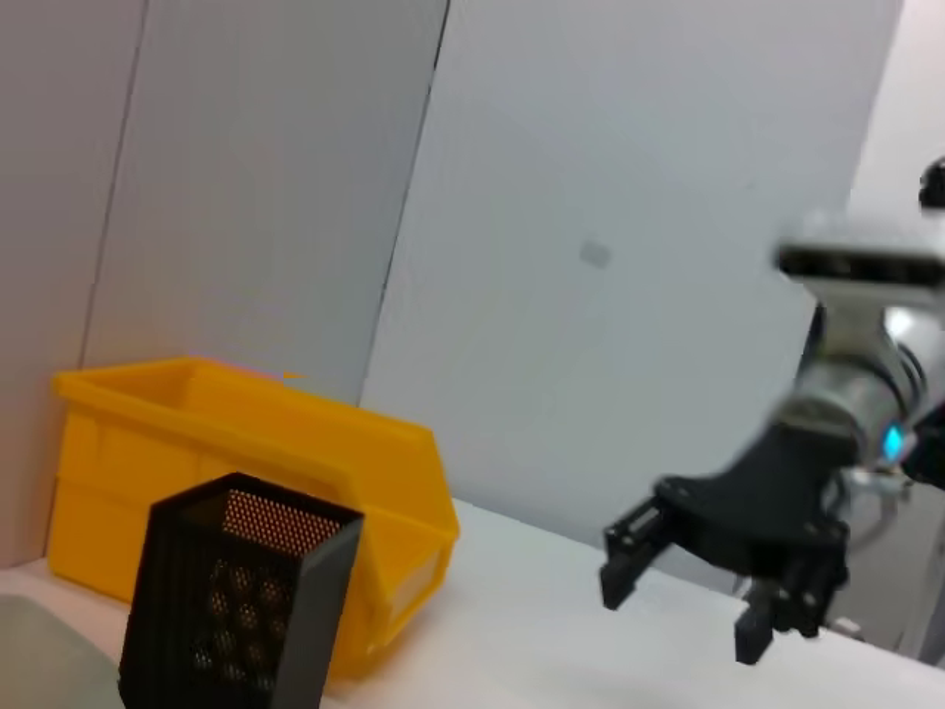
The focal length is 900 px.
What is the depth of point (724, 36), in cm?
79.9
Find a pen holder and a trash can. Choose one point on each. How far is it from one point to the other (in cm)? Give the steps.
Pen holder: pixel (238, 606), depth ≈ 37.0 cm
Trash can: pixel (253, 458), depth ≈ 46.9 cm
Gap across the image ≈ 5.2 cm
Depth gap = 46.9 - 37.0 = 9.9 cm
Straight-line distance = √(gap across the image² + depth gap²) = √(5.2² + 9.9²) = 11.2 cm
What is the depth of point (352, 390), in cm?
88.7
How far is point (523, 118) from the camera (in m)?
0.848
